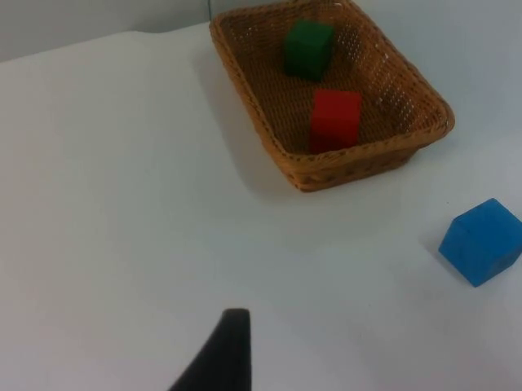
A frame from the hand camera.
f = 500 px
To reach the green cube near [308, 41], which way would the blue cube near [481, 244] need to slide across the image, right or left?
left

Keeping the camera still, which direction would the basket near [404, 116] have to move to be centred left-to-right in the image? Answer left or right.
left

The blue cube near [481, 244] stays put; if you carried the red cube near [336, 116] there, would you move it right or left across the image?
right

Measured from the green cube near [308, 41], is the blue cube near [481, 244] up or down in the camera frame?
down

When the blue cube near [481, 244] is moved to the basket near [404, 116], is the motion up or down in the image?
up

If the red cube near [336, 116] were slid to the green cube near [308, 41], which way would it move in the image, down or up?
up

Is the green cube near [308, 41] too wide to fit between the fingers when they open to 10 cm? True or false?
false

